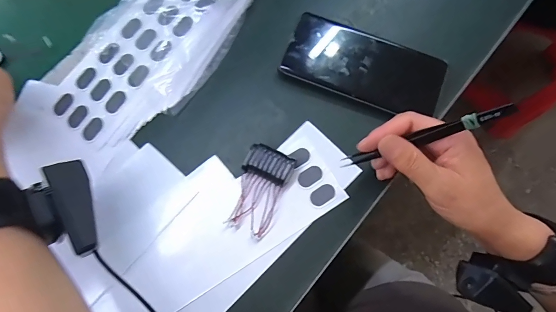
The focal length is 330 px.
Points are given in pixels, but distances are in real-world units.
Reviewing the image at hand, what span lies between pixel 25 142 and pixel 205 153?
173 millimetres

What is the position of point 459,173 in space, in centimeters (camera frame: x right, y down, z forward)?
(13.9, 1.4, 25.5)

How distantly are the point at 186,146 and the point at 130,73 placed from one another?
0.308ft

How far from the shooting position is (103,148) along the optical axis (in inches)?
12.74

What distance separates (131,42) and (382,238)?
877 mm

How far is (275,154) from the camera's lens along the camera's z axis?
311 mm

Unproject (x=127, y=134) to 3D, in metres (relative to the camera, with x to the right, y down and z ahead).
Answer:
(-0.149, -0.021, 0.330)

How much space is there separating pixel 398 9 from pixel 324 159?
7.29 inches

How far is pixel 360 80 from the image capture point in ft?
1.098

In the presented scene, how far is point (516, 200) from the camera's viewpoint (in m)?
1.040

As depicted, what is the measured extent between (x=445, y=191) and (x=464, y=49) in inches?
6.81

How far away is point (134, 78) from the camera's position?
331 millimetres

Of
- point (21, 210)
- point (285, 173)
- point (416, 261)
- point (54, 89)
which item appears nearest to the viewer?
point (21, 210)

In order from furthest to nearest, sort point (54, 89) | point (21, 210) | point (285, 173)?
point (54, 89) → point (285, 173) → point (21, 210)

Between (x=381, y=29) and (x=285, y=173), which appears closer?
(x=285, y=173)

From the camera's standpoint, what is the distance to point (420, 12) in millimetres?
355

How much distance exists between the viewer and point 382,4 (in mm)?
365

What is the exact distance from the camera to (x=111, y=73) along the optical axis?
33.8cm

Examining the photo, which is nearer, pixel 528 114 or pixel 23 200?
pixel 23 200

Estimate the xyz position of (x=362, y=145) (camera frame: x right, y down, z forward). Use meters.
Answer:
(0.070, -0.009, 0.273)

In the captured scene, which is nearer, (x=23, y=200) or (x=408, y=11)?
(x=23, y=200)

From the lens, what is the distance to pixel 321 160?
325 mm

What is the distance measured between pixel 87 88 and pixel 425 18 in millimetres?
358
